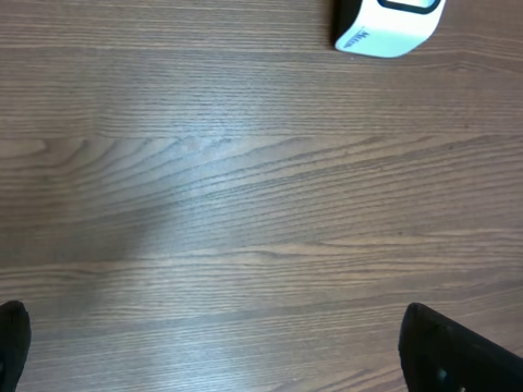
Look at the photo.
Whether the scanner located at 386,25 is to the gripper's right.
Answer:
Yep
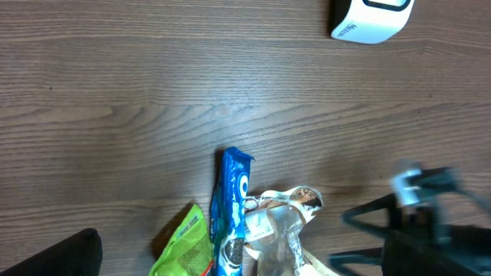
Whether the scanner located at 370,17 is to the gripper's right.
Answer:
Yep
